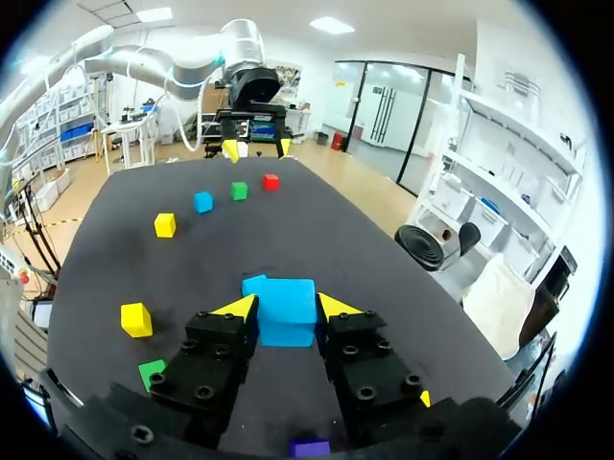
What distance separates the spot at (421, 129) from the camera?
Along the camera's viewing axis, the spot at (421, 129) is 2684 millimeters out.

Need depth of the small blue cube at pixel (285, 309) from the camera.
Measured from the camera, the small blue cube at pixel (285, 309) is 92 millimeters away.

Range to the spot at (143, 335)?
Looking through the camera, the spot at (143, 335) is about 160 millimeters away.

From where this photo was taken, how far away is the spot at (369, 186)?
Measured from the camera, the spot at (369, 186) is 2880 millimeters away.

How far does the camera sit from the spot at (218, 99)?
As far as I can tell, the spot at (218, 99) is 3061 millimeters from the camera.

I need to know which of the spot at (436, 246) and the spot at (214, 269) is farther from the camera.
Of the spot at (436, 246) and the spot at (214, 269), the camera is farther from the spot at (436, 246).

